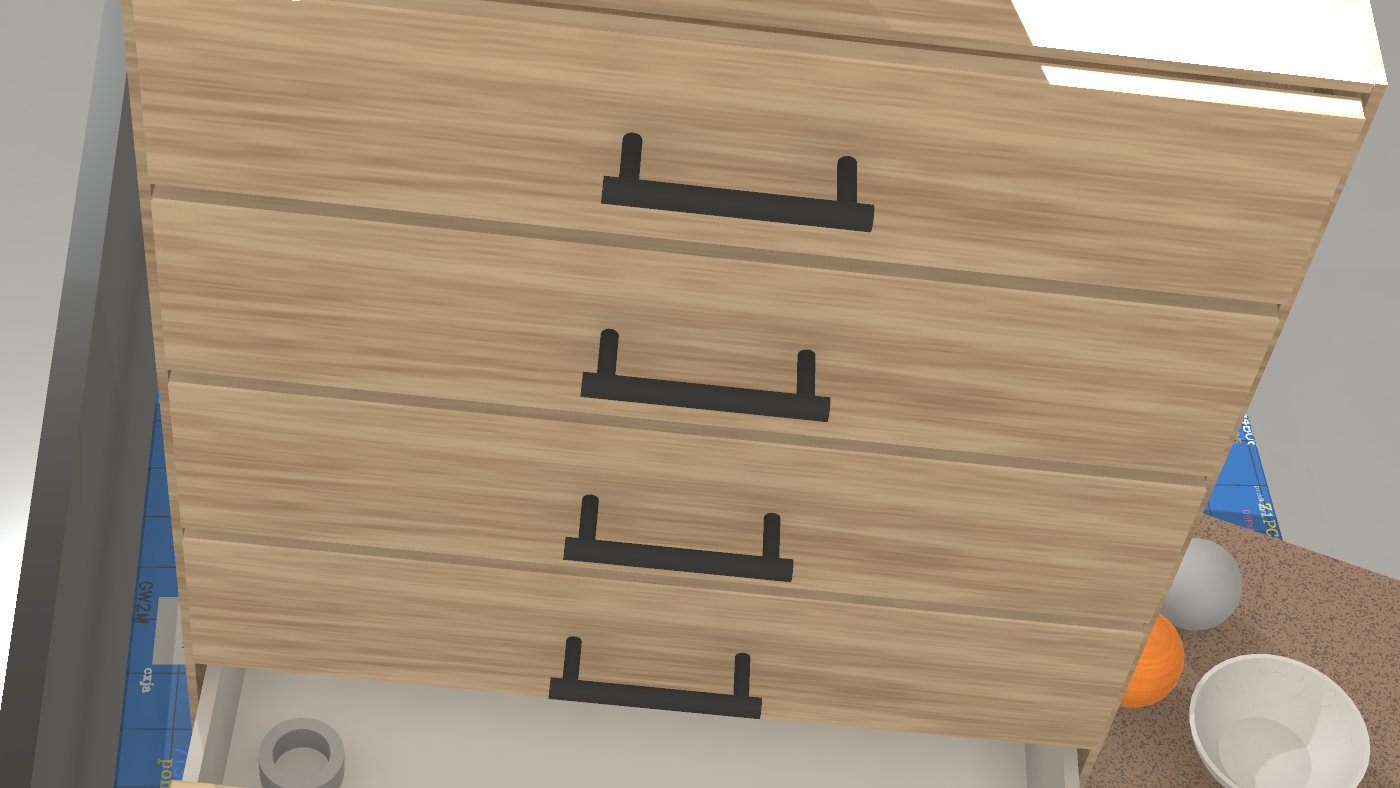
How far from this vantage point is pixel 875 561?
115.5 cm

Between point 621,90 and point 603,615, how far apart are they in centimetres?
35.1

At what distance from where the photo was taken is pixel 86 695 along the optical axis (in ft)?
4.535

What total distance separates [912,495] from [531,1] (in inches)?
11.31

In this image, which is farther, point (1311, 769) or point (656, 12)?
point (1311, 769)

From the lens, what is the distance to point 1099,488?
43.53 inches

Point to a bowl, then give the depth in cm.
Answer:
(1277, 726), 143.9 cm

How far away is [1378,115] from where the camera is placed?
2.833m

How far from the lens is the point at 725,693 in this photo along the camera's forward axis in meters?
1.246

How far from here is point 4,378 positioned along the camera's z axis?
7.712 ft

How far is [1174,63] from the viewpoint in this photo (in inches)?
36.49

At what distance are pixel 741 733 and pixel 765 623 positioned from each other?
210 mm

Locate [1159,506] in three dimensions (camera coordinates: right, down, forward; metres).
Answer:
(0.214, 0.052, 1.114)

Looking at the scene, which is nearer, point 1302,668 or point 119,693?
point 1302,668

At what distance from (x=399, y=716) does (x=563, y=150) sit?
0.515 meters

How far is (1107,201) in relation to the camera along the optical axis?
967 mm

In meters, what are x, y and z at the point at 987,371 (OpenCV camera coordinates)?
(0.126, -0.010, 1.048)
